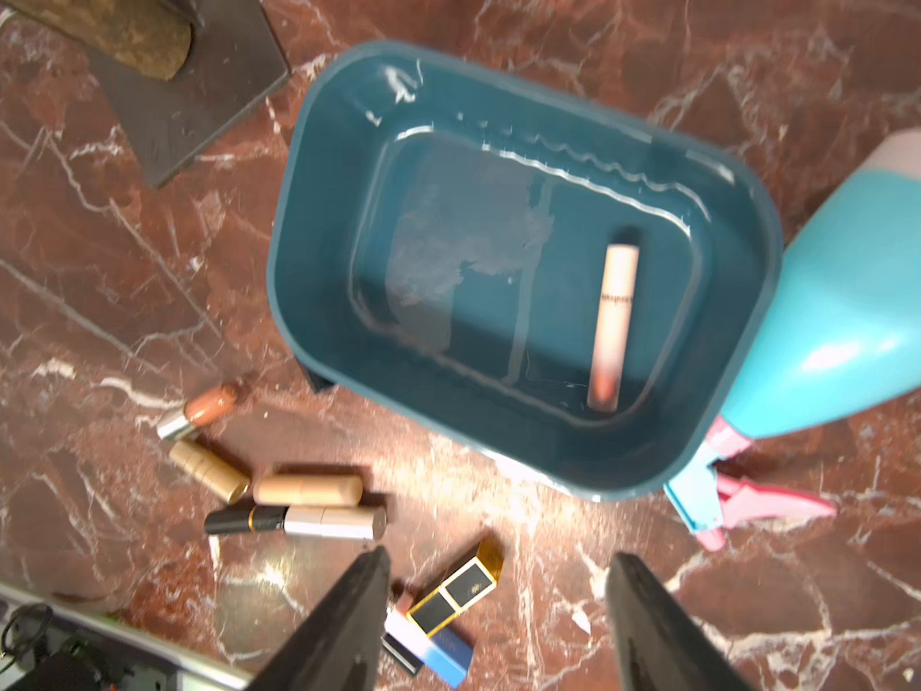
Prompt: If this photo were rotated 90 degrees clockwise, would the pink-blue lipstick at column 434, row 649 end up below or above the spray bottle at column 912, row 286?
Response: above

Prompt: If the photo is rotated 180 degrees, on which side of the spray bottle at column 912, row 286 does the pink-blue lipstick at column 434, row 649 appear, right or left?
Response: right

